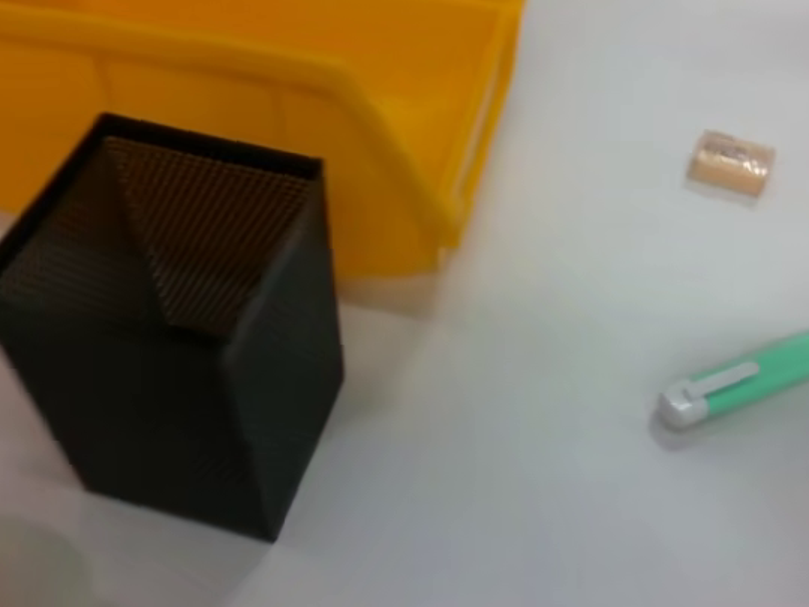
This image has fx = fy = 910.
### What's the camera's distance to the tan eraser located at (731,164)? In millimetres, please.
405 millimetres

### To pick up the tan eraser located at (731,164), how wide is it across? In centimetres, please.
3.4 centimetres

